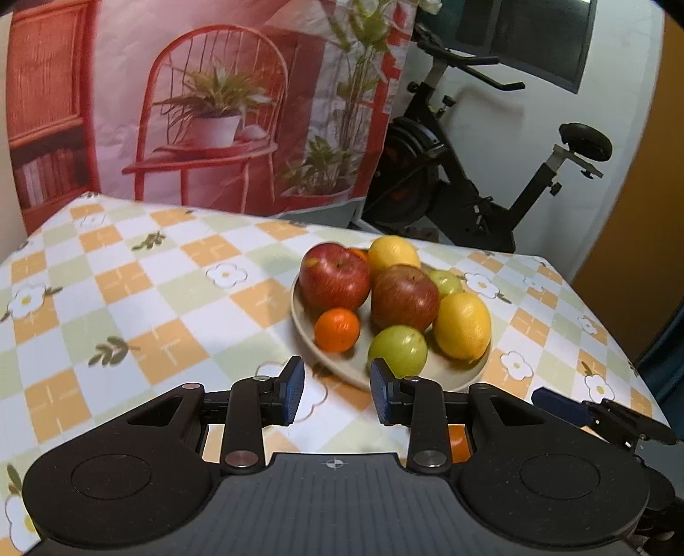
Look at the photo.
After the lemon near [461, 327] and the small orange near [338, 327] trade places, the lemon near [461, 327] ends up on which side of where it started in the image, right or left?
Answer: left
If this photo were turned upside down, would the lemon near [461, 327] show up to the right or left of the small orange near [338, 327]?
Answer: left
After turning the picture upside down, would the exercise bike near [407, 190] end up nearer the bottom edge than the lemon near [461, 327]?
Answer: yes
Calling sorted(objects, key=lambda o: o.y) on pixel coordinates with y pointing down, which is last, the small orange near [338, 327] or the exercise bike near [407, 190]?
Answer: the small orange
